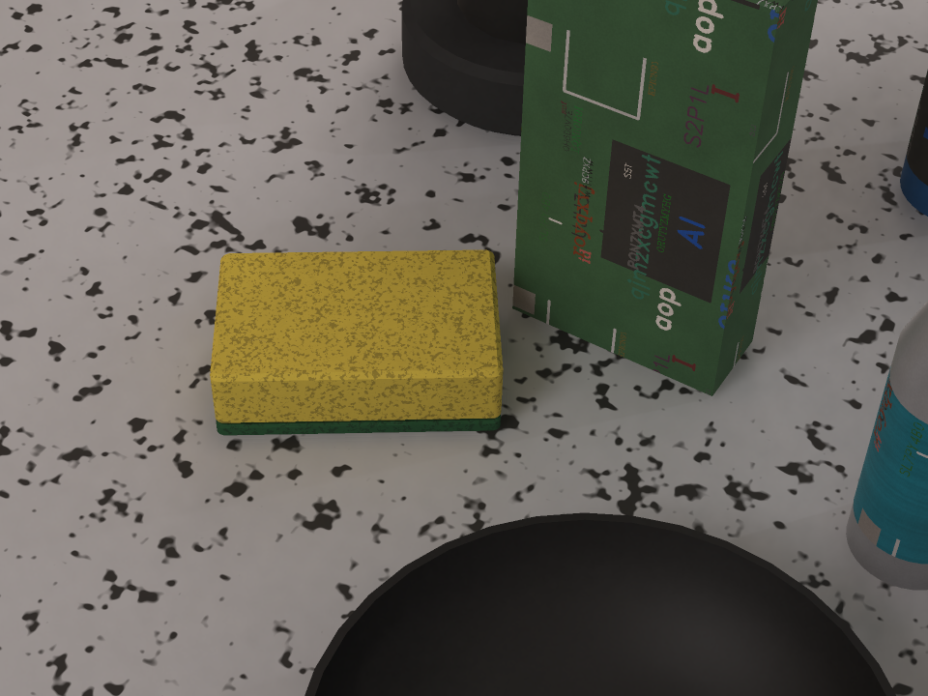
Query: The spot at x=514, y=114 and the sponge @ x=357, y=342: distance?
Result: roughly 17.6 centimeters
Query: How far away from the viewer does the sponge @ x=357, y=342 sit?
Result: roughly 63.4 centimeters
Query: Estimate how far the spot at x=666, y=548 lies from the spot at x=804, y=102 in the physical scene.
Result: roughly 31.3 centimeters
